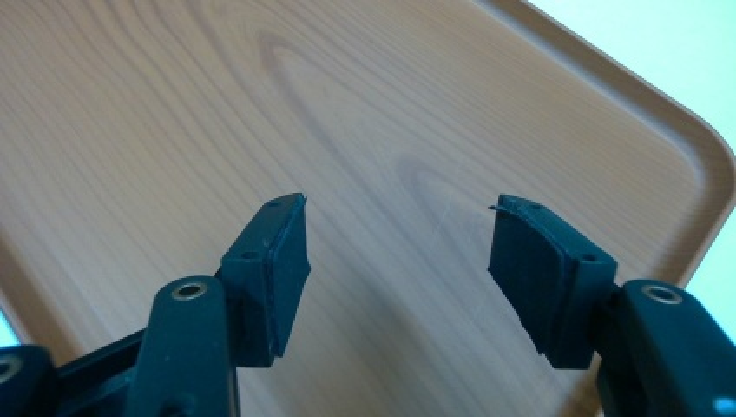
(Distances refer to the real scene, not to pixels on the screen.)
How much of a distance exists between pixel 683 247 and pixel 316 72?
179mm

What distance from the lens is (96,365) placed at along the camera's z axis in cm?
6.3

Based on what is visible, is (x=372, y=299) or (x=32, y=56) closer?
(x=372, y=299)

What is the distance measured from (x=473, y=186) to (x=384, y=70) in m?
0.07

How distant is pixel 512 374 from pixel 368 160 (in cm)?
10.0

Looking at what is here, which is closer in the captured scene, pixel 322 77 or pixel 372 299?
pixel 372 299

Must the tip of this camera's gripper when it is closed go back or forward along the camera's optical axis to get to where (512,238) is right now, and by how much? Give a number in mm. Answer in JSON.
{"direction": "back", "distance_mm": 20}

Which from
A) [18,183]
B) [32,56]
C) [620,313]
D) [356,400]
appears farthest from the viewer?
[32,56]

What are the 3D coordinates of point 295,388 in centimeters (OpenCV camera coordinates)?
(-2.4, 6.0, 12.6)

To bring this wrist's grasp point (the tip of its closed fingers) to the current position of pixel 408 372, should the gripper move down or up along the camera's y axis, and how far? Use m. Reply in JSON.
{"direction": "down", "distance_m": 0.050}

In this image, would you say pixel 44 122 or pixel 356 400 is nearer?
pixel 356 400

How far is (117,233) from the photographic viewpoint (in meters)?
0.14

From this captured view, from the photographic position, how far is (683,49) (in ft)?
0.72

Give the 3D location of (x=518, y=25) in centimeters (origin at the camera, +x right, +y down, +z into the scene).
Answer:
(8.5, -10.3, 21.1)

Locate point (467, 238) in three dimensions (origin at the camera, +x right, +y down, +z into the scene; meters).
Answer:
(0.041, 0.013, 0.153)

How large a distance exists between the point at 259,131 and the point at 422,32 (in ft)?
0.34

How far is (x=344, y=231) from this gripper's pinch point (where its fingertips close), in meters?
0.04

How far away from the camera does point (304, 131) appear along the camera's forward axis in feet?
0.56

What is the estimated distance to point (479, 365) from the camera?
5.23 inches

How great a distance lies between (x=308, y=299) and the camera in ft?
0.45

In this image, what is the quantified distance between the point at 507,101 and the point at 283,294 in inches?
6.10

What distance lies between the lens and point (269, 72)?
182mm

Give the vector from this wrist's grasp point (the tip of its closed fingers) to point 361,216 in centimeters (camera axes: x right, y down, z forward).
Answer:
(-1.1, -0.3, 4.1)

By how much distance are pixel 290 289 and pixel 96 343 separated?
8.7 cm

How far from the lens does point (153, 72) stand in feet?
0.58

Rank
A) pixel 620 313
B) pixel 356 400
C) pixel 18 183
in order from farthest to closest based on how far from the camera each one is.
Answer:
pixel 18 183 > pixel 356 400 > pixel 620 313

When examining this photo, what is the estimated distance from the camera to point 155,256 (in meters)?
0.14
